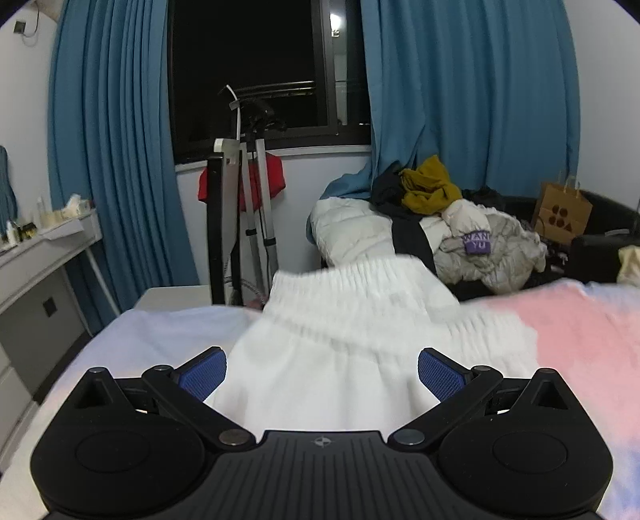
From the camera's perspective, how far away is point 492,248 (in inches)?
37.32

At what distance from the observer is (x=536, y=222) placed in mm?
1282

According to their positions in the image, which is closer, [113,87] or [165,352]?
[165,352]

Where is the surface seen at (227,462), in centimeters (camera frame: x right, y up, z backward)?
(-2.0, -3.9, -5.2)

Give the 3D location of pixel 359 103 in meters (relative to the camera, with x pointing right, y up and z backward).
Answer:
(0.200, 0.957, -1.438)

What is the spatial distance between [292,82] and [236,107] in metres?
0.609

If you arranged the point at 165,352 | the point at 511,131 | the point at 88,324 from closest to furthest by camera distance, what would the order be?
the point at 165,352 → the point at 511,131 → the point at 88,324

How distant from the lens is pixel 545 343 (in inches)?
13.64

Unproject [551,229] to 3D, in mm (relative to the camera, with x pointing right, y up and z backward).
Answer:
(1221, 256, -1236)

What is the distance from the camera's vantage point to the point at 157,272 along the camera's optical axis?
1.483 metres

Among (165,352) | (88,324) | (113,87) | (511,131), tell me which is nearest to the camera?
(165,352)

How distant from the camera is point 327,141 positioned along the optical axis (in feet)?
4.790

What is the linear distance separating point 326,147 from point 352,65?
547mm

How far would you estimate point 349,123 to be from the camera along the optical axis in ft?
4.891

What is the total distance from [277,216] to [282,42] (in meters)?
1.013

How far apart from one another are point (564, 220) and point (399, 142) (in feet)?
3.236

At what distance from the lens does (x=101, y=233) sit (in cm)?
127.2

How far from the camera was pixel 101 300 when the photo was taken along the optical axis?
1486 millimetres

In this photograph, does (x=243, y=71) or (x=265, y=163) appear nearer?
(x=265, y=163)

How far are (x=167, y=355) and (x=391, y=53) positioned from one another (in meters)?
1.493

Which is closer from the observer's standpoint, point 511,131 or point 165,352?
point 165,352

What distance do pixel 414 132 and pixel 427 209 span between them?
19.70 inches

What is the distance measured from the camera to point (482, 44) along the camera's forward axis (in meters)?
1.066
